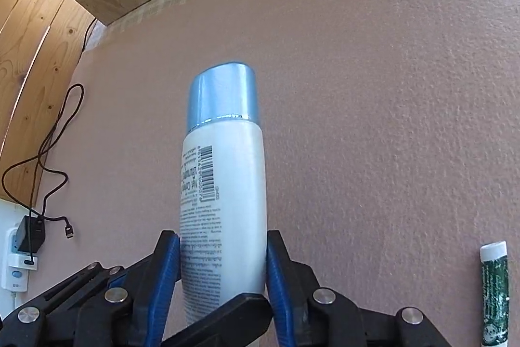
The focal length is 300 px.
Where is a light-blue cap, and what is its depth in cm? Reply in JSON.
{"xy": [223, 95], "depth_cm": 12.0}
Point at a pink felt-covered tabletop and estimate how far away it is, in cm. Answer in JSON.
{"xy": [435, 98], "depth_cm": 13.8}
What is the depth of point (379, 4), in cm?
17.3
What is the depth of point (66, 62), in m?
0.515
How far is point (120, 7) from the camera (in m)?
0.434
